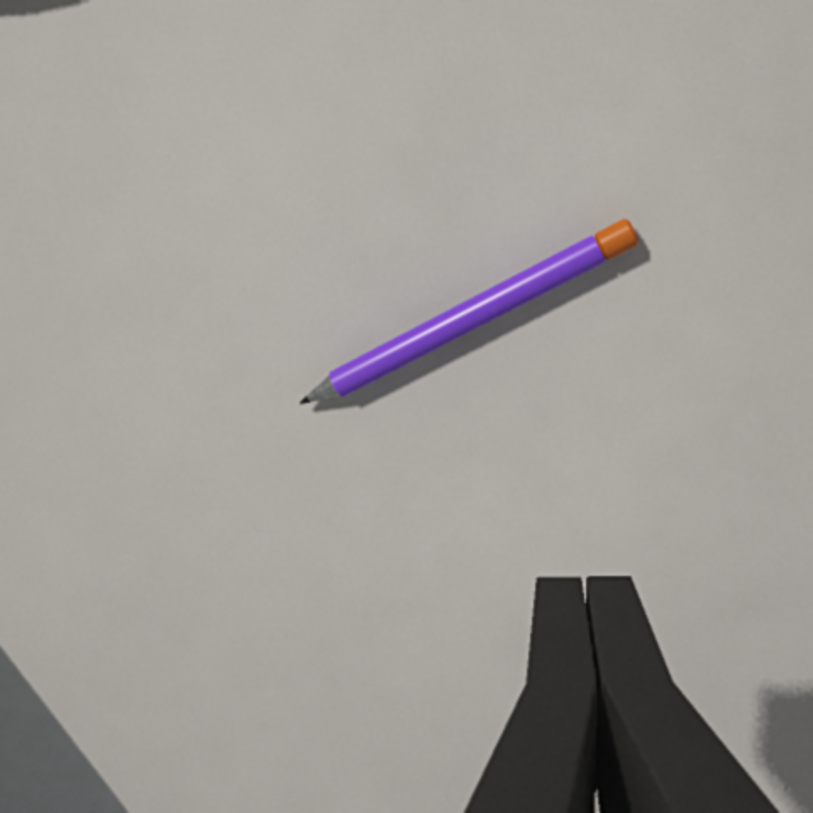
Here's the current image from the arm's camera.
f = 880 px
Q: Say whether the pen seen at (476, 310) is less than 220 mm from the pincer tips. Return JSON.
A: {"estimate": true}
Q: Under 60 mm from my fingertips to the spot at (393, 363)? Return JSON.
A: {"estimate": false}
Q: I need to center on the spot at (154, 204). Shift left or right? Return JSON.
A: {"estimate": "left"}
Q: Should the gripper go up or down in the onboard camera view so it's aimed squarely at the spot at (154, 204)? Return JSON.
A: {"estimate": "up"}
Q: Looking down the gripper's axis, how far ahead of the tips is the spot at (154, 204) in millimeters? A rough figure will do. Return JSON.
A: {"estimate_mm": 100}
